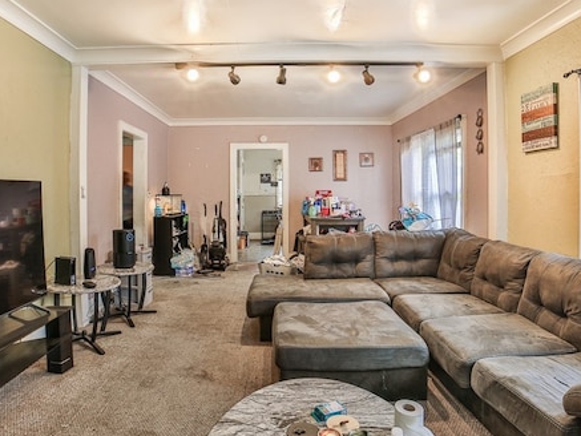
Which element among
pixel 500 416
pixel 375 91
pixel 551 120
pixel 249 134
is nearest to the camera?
pixel 500 416

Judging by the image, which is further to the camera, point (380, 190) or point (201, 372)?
point (380, 190)

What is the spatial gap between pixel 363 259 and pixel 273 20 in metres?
2.25

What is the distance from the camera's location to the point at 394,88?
4.39m

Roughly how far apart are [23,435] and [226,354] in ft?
4.22

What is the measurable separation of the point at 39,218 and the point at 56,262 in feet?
1.56

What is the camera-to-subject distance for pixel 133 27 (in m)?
2.70

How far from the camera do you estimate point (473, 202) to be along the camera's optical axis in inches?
150

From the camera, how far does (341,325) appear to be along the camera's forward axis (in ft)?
7.70

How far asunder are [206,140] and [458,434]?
5.51 meters

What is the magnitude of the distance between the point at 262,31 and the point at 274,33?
0.35 feet

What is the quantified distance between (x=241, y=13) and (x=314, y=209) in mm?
3743

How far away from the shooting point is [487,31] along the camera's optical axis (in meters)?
2.87

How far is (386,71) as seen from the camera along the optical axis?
146 inches

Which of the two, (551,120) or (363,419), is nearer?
(363,419)

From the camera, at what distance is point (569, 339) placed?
206cm

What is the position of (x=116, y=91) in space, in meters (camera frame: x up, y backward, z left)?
(1.49, -4.07, 2.03)

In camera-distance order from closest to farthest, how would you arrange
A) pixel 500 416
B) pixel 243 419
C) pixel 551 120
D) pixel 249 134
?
pixel 243 419 < pixel 500 416 < pixel 551 120 < pixel 249 134

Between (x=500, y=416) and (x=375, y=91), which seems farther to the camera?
(x=375, y=91)

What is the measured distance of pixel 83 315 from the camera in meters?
3.37

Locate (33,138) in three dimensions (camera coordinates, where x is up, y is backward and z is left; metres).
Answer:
(0.62, -2.72, 1.99)

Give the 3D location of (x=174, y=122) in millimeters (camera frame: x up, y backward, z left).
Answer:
(1668, -6132, 2020)

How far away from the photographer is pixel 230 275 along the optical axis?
5.43 metres
